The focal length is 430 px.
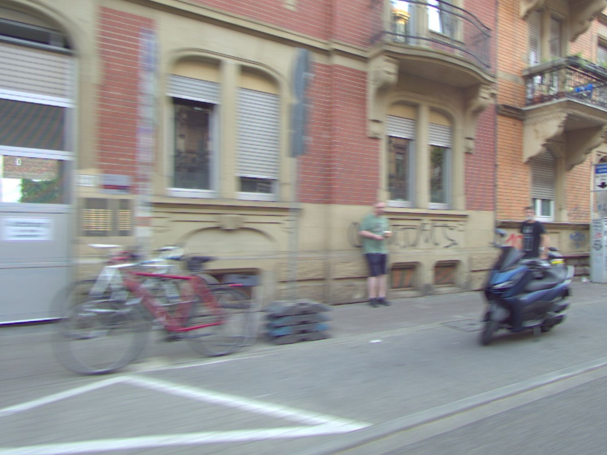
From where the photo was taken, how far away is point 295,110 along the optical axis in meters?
5.45

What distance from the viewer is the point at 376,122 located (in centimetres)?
813

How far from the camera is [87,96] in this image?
5.86 m

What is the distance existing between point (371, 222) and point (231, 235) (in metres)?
2.51

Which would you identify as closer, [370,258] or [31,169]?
[31,169]

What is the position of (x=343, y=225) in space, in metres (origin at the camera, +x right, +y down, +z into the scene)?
(0.74, -0.04, 7.83)

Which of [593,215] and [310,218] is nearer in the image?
[310,218]

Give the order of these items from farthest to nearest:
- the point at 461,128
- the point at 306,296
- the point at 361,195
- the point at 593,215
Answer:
the point at 593,215
the point at 461,128
the point at 361,195
the point at 306,296

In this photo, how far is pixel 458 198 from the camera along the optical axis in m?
9.34

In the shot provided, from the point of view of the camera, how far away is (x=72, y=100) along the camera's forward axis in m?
5.84

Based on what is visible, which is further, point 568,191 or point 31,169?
point 568,191

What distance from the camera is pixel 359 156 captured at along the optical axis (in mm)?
7985

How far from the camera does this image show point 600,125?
10650 millimetres

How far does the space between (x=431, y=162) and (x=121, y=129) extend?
257 inches

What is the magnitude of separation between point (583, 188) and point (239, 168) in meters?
10.2

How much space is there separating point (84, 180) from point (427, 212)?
6.15 m

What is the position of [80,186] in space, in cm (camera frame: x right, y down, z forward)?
(-291, -52, 589)

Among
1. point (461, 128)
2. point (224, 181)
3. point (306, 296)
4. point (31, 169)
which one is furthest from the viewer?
point (461, 128)

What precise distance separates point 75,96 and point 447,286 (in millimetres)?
7414

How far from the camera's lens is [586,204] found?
39.4 feet

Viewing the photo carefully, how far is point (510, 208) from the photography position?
1029 centimetres

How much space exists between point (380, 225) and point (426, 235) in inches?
59.9

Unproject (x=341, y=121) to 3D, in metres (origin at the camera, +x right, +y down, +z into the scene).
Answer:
(0.69, -1.84, 7.77)
